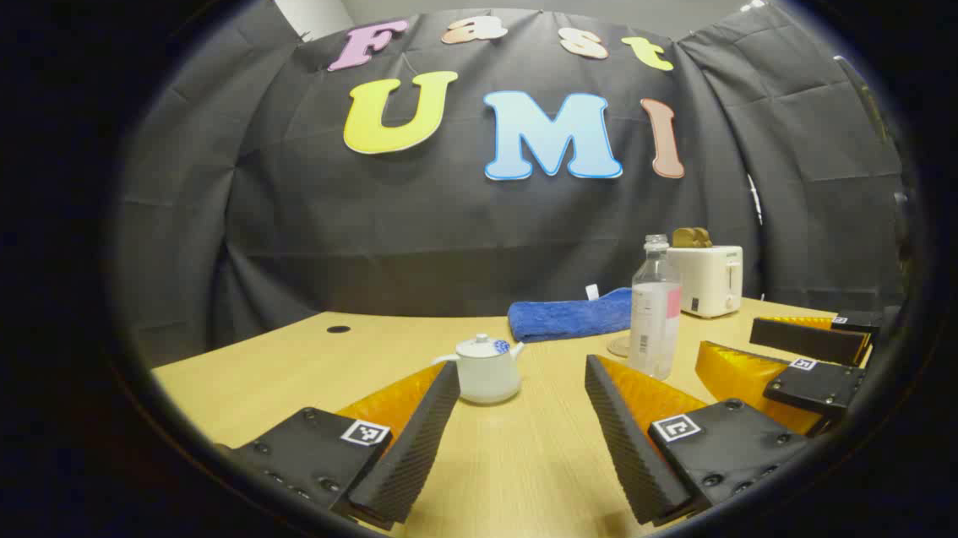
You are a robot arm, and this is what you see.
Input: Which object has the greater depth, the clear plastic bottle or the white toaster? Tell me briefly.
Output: The white toaster is deeper.
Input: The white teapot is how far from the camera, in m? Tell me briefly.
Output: 0.264 metres.
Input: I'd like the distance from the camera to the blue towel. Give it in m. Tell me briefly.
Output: It's about 0.500 metres away.
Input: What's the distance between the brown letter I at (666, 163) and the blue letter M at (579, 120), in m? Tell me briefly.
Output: The distance is about 0.309 metres.
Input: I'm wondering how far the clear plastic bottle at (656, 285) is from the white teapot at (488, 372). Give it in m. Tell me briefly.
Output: I get 0.217 metres.
